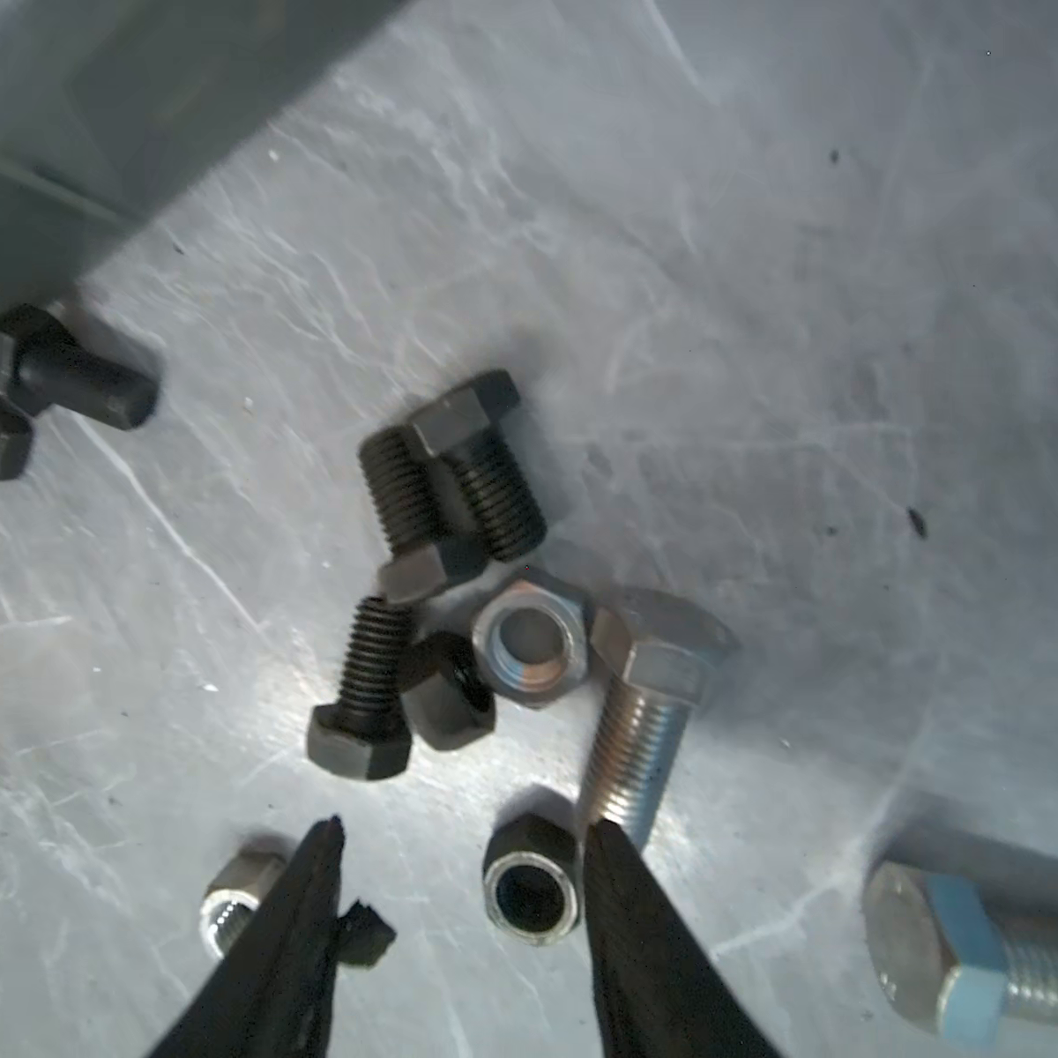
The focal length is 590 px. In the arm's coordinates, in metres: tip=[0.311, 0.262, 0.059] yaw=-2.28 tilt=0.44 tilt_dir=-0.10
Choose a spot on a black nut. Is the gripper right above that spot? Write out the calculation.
Black nut: pixel (444, 692)
Going straight down, the gripper lands at: (508, 725)
Gap right in the picture ~ -0.010 m
Gap up in the picture ~ 0.014 m
Picture right, in the arm's axes = (cos(yaw), sin(yaw)) = (cos(-2.28), sin(-2.28)) = (-0.651, -0.759)
Picture up, in the arm's axes = (-sin(yaw), cos(yaw)) = (0.759, -0.651)
Move = gap right * picture right + gap up * picture up = -0.010 * (-0.651, -0.759) + 0.014 * (0.759, -0.651) = (0.017, -0.002) m
Target = tip + move = (0.311, 0.262) + (0.017, -0.002) = (0.328, 0.260) m
Length of the move = sqrt(0.017**2 + (-0.002)**2) = 0.017 m
Lined up (within 0.02 m)? 0.017 < 0.02, so yes
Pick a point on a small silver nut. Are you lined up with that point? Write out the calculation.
Small silver nut: pixel (532, 901)
Going straight down, the gripper lands at: (508, 725)
Gap right in the picture ~ 0.007 m
Gap up in the picture ~ -0.035 m
Picture right, in the arm's axes = (cos(yaw), sin(yaw)) = (cos(-2.28), sin(-2.28)) = (-0.651, -0.759)
Picture up, in the arm's axes = (-sin(yaw), cos(yaw)) = (0.759, -0.651)
Move = gap right * picture right + gap up * picture up = 0.007 * (-0.651, -0.759) + (-0.035) * (0.759, -0.651) = (-0.031, 0.017) m
Target = tip + move = (0.311, 0.262) + (-0.031, 0.017) = (0.280, 0.279) m
Length of the move = sqrt((-0.031)**2 + 0.017**2) = 0.035 m
Lined up (within 0.02 m)? 0.035 >= 0.02, so no
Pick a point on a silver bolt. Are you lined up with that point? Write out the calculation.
Silver bolt: pixel (662, 644)
Going straight down, the gripper lands at: (508, 725)
Gap right in the picture ~ 0.031 m
Gap up in the picture ~ 0.028 m
Picture right, in the arm's axes = (cos(yaw), sin(yaw)) = (cos(-2.28), sin(-2.28)) = (-0.651, -0.759)
Picture up, in the arm's axes = (-sin(yaw), cos(yaw)) = (0.759, -0.651)
Move = gap right * picture right + gap up * picture up = 0.031 * (-0.651, -0.759) + 0.028 * (0.759, -0.651) = (0.001, -0.042) m
Target = tip + move = (0.311, 0.262) + (0.001, -0.042) = (0.312, 0.220) m
Length of the move = sqrt(0.001**2 + (-0.042)**2) = 0.042 m
Lined up (within 0.02 m)? 0.042 >= 0.02, so no
